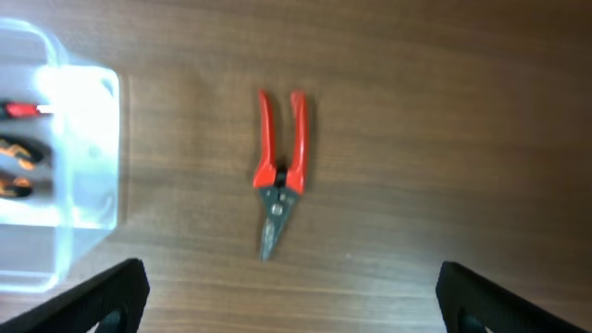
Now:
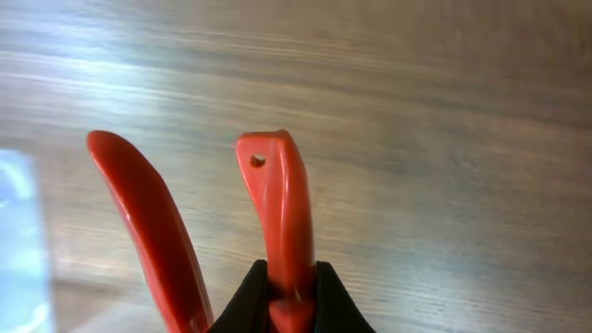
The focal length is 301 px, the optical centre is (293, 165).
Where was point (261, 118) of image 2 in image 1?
[285, 48]
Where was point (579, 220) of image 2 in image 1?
[470, 109]
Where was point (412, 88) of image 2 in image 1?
[374, 30]
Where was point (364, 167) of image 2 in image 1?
[349, 79]
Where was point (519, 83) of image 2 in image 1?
[430, 28]
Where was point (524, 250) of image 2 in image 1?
[444, 129]
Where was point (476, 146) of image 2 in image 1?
[412, 65]
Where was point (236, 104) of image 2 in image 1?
[270, 38]
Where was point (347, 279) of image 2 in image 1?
[341, 156]
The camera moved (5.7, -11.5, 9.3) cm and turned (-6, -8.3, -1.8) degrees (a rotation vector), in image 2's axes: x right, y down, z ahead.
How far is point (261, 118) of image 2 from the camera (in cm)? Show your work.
Match in image 1: (285, 48)
Lens distortion: small
Without the rotation = (285, 48) rotated by (6, 8.3, 1.8) degrees = (334, 9)
Parallax in y = 9 − 118 = -109 px
Pixels from centre = 9 − 165 = -156 px
Depth = (focal length × move down − pixels from centre × move ahead) ÷ parallax = (301 × (-11.5) − (-156) × 9.3) ÷ (-109) = (-3461.5 − (-1450.8)) ÷ (-109) = -2010.7 ÷ (-109) = 18.4 cm
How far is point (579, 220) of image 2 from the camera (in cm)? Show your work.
Match in image 1: (470, 109)
Lens distortion: small
Without the rotation = (470, 109) rotated by (6, 8.3, 1.8) degrees = (543, 75)
Parallax in y = 75 − 220 = -145 px
Pixels from centre = 75 − 165 = -90 px
Depth = (focal length × move down − pixels from centre × move ahead) ÷ parallax = (301 × (-11.5) − (-90) × 9.3) ÷ (-145) = (-3461.5 − (-837)) ÷ (-145) = -2624.5 ÷ (-145) = 18.1 cm
